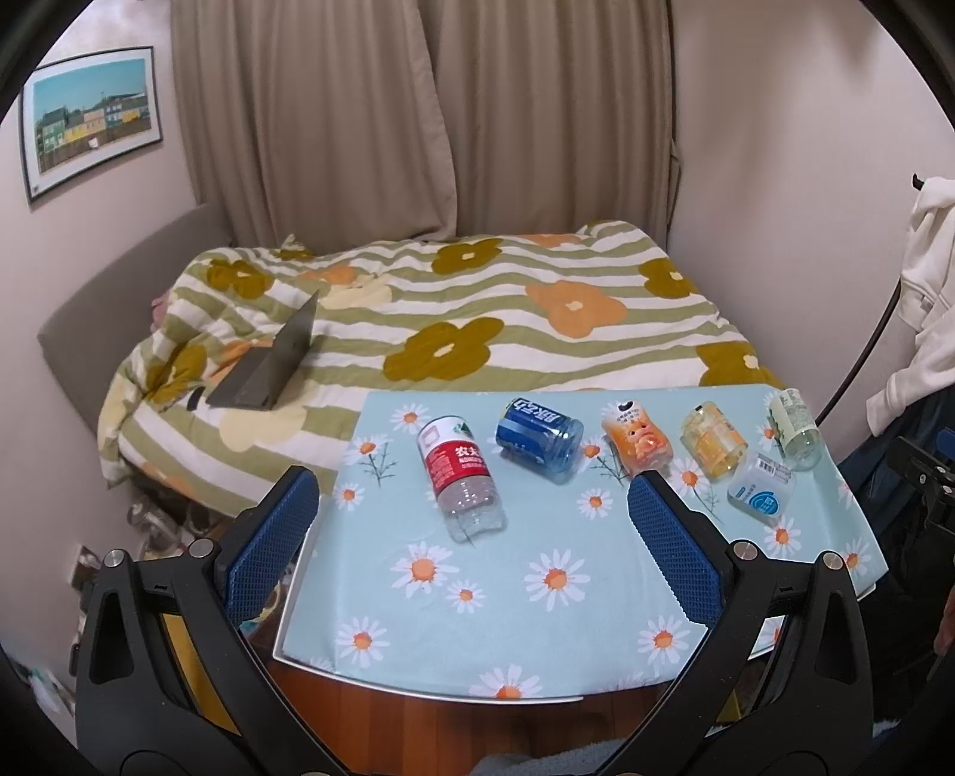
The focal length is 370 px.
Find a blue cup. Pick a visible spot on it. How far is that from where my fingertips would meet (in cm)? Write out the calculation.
Where the fingertips would meet: at (474, 461), depth ≈ 13.1 cm
Blue cup: at (538, 433), depth ≈ 38.4 cm
Forward = object depth − fingertip depth = 38.4 − 13.1 = 25.3 cm
Right of the fingertips ≈ 6.8 cm
Down from the fingertips ≈ 3.8 cm
Distance = √(forward² + right² + down²) = √(25.3² + 6.8² + 3.8²) = 26.5 cm
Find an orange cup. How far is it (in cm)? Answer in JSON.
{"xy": [636, 442], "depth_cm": 36.6}
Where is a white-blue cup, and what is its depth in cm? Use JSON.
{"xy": [761, 487], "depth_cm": 29.5}
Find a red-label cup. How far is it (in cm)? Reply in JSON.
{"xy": [459, 472], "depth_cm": 34.8}
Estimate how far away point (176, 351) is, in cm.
84.3
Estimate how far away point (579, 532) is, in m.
0.344
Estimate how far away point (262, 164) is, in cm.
124.5
